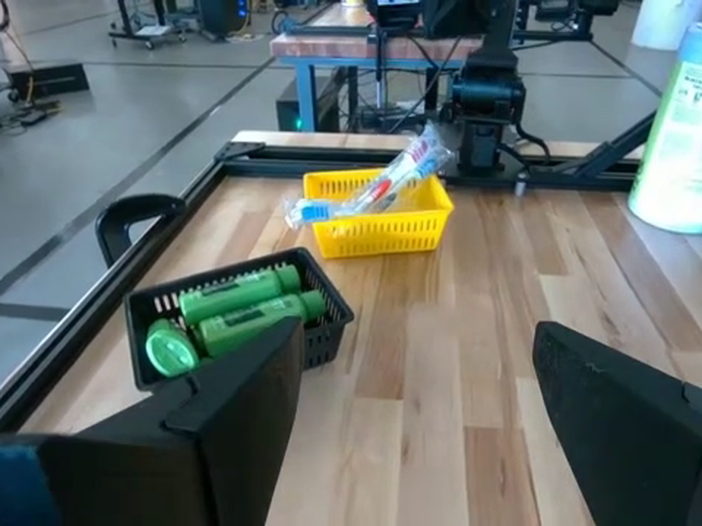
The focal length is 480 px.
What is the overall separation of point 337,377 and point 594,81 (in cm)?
458.9

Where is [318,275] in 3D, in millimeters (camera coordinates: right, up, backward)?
(-27, -11, -405)

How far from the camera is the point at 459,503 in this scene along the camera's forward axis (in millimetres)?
291

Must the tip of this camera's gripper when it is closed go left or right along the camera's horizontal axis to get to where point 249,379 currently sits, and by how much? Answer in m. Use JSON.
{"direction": "left", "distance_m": 0.033}

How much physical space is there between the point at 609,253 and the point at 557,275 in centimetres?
8.1

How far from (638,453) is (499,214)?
548mm

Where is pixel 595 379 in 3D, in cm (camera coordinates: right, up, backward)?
(4.2, -2.0, -7.8)

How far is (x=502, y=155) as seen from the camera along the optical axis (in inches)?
26.29

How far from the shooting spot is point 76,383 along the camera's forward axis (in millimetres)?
388

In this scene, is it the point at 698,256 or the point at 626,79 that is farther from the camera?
the point at 626,79

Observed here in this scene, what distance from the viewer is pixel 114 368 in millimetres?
398

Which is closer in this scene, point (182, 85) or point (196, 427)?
point (196, 427)

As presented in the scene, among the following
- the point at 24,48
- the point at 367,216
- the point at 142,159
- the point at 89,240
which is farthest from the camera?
the point at 24,48

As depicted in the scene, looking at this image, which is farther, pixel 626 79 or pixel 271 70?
pixel 271 70

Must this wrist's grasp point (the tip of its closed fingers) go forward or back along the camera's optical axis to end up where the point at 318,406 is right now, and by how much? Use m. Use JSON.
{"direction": "forward", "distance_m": 0.249}

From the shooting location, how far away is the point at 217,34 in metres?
5.534

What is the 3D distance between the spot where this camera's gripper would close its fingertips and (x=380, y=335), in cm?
31.4

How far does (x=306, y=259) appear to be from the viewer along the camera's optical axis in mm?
424

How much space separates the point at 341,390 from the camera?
1.214 feet

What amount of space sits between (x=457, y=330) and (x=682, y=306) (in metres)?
0.225

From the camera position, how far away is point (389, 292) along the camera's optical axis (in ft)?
1.538

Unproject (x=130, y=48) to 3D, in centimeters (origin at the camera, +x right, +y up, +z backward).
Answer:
(-240.8, 235.2, -534.0)

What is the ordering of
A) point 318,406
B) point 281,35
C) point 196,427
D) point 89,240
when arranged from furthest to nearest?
1. point 89,240
2. point 281,35
3. point 318,406
4. point 196,427

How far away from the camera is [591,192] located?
0.630 m

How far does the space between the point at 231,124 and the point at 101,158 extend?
882 mm

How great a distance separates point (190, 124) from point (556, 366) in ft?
12.160

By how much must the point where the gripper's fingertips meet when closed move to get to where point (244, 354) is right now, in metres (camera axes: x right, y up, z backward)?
(-0.036, 0.004, 0.023)
